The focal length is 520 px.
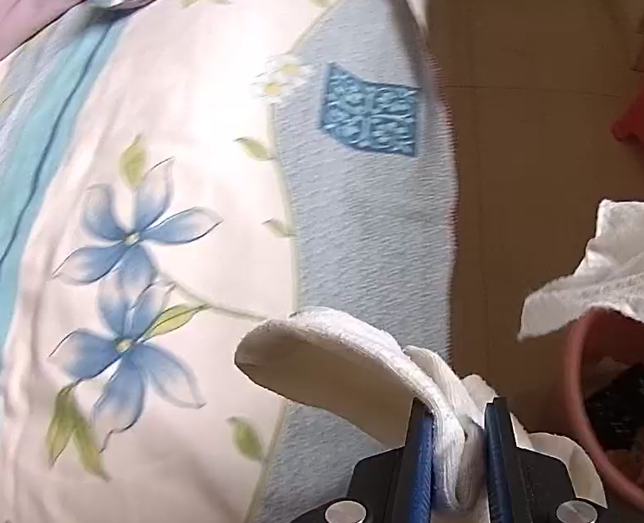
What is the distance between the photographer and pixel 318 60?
47.9 centimetres

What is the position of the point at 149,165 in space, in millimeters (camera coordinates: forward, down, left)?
(400, -77, 144)

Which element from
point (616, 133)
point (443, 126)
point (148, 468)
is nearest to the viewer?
point (148, 468)

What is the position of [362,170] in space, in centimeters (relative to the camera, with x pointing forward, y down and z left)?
(44.7, -7.9, -3.4)

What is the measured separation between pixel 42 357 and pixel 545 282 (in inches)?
26.49

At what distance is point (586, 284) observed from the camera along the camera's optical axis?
18.1 centimetres

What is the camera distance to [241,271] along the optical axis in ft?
1.20

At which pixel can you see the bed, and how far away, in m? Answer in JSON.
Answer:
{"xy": [42, 212], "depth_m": 0.416}

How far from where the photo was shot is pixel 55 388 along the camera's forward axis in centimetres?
32.1

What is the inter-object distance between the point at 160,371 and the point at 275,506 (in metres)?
0.11

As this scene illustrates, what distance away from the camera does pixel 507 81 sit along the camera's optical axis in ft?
3.02

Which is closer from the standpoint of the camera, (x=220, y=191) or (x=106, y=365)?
(x=106, y=365)

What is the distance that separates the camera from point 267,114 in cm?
43.8

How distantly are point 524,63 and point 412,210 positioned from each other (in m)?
0.70

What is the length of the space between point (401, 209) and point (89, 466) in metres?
0.31

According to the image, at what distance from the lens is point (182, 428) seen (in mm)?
304

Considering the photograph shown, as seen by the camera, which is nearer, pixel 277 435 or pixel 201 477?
pixel 201 477

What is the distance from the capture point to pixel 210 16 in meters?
0.48
